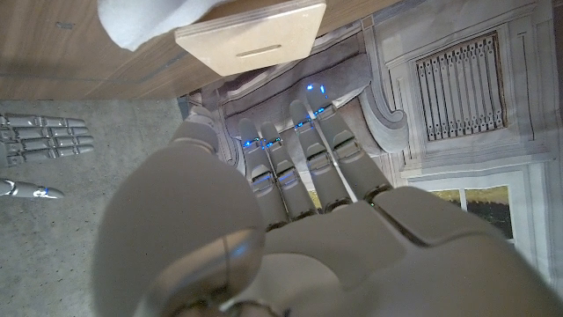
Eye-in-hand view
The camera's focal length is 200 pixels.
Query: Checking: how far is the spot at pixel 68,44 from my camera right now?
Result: 13.4 inches.
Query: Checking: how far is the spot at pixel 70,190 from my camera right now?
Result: 24.4 inches.
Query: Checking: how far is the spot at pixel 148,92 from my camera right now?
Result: 27.9 inches.
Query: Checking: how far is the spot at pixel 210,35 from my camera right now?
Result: 7.5 inches.
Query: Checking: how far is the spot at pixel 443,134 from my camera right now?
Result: 18.8 inches.
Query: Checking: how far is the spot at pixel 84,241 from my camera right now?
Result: 25.1 inches.
